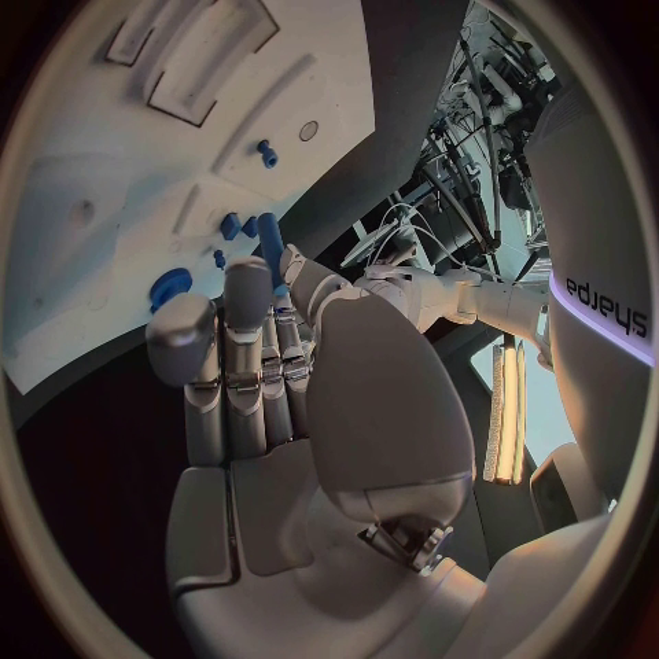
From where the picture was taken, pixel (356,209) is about 514 mm away.
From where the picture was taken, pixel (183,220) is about 137 mm away.
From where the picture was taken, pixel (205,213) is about 153 mm away.
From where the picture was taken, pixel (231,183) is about 150 mm away.
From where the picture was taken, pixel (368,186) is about 401 mm away.
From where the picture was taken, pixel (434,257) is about 1330 mm away.
